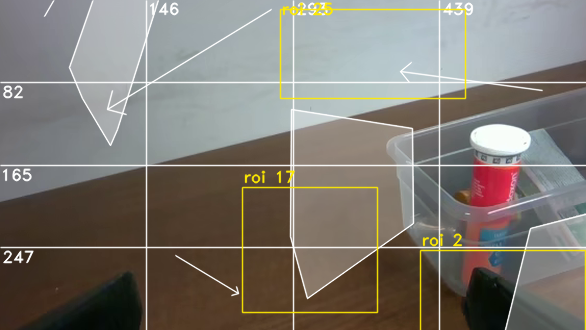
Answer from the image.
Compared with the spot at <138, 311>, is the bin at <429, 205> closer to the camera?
no

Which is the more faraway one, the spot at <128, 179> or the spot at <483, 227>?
the spot at <128, 179>

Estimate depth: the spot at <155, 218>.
46.6 cm

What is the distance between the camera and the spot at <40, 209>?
55.4 cm

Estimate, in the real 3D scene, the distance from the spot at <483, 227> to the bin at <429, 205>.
5.1 cm

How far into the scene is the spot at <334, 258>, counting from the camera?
33.9 cm

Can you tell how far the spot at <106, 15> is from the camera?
51.1 cm

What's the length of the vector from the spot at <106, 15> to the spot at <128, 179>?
25.9 cm

